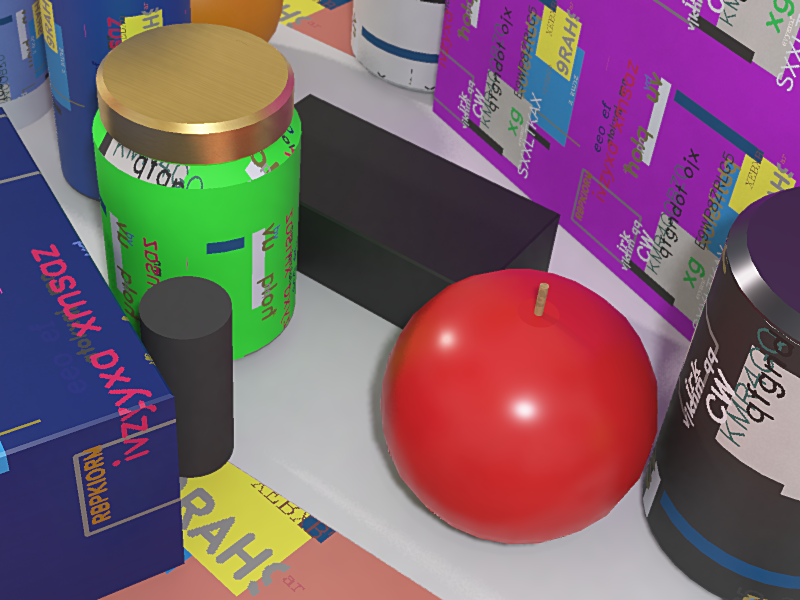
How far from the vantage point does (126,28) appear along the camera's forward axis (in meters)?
0.421

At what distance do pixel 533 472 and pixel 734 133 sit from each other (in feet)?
0.458

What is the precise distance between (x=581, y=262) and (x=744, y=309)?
16.9 cm

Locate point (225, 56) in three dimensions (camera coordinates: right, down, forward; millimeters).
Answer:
(-54, -75, 378)

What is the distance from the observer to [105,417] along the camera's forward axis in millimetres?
302

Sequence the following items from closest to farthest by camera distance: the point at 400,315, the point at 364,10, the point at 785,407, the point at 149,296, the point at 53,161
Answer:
the point at 785,407
the point at 149,296
the point at 400,315
the point at 53,161
the point at 364,10

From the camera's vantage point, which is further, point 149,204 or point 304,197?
point 304,197

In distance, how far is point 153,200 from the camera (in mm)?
365

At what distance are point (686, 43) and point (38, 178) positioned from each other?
0.688 feet

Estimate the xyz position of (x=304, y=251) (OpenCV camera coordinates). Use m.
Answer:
(-0.035, -0.018, 0.448)

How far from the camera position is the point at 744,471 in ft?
1.082

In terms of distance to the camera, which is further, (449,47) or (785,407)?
(449,47)

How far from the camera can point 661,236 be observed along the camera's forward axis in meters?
0.441

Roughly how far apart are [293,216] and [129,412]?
113 millimetres

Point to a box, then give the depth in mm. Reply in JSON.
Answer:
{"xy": [402, 217], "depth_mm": 433}

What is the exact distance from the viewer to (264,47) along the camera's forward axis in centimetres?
38.3

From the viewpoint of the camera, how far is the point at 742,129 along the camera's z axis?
390 mm

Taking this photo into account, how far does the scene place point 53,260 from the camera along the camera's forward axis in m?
0.342
